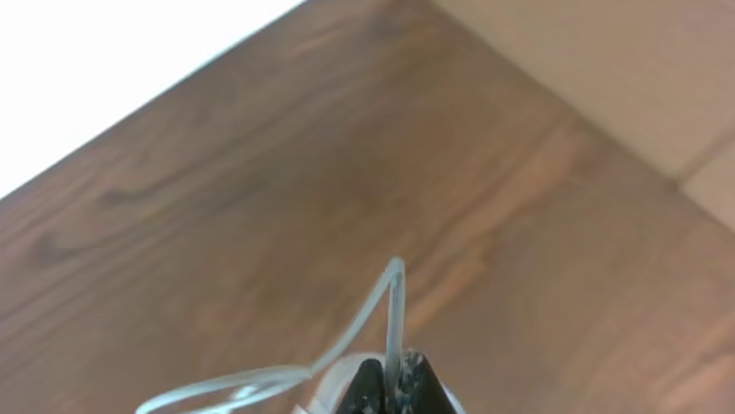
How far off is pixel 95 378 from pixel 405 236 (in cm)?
27.8

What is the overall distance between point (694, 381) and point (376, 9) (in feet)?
1.524

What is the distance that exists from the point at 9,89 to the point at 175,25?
5.89 inches

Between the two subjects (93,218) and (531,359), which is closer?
(531,359)

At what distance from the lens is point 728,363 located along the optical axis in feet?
1.201

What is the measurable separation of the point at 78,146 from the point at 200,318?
22.7cm

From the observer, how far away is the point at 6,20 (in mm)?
384

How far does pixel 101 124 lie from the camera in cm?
49.5

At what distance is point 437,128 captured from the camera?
478 millimetres

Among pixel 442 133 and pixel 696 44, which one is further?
pixel 442 133

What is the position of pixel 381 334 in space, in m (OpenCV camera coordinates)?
(0.011, 0.103, 0.396)

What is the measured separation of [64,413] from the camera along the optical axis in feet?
1.259

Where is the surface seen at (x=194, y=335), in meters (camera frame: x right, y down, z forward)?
(-0.142, 0.106, 0.404)

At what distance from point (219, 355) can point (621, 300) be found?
0.329m

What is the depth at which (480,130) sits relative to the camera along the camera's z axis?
0.474 meters

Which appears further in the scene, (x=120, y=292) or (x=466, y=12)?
(x=466, y=12)

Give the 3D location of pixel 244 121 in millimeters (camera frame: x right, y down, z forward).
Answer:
(-122, -85, 497)

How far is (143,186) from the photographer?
1.547 ft

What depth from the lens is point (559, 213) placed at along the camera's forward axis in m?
0.430

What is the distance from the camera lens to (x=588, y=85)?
452mm

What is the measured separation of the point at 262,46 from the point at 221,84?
2.46 inches

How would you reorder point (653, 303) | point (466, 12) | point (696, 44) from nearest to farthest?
point (696, 44) → point (653, 303) → point (466, 12)

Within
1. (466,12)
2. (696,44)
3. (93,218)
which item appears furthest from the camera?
(466,12)
